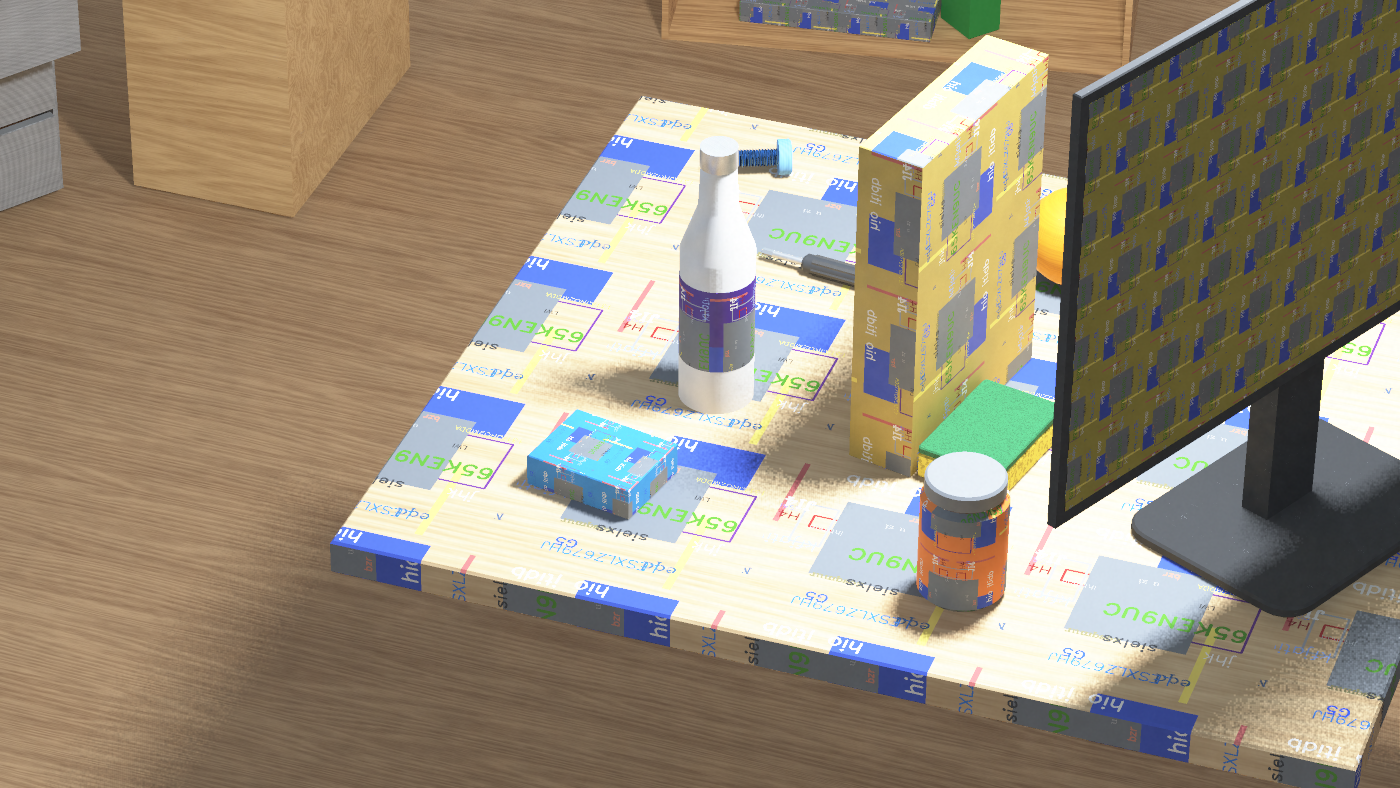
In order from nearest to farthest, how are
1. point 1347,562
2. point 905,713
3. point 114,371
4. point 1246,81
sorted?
point 1246,81, point 1347,562, point 905,713, point 114,371

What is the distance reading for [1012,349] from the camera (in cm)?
409.4

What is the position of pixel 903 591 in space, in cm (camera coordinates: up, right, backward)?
(-14.9, 15.3, -387.9)

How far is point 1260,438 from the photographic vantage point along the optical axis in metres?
3.908

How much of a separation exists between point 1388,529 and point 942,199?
42.7 centimetres

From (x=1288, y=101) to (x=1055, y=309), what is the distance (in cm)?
53.9

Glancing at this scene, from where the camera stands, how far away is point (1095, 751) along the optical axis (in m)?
4.854

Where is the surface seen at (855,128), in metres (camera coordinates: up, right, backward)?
(0.297, 0.174, -5.762)

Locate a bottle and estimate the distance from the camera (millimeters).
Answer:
[717,290], 4000 millimeters

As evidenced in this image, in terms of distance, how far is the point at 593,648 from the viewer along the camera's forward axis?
497.7 cm

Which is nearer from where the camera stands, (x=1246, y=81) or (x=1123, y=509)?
(x=1246, y=81)

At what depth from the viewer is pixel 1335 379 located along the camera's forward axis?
4.115 m

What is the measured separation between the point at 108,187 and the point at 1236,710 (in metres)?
2.200

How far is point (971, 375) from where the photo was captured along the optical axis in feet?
13.253

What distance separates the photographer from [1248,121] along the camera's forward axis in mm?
3662

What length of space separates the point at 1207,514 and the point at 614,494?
0.455m

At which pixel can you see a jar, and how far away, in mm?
(963, 532), 3809 mm

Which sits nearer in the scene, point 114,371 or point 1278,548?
point 1278,548

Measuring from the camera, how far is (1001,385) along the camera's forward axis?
405.3cm
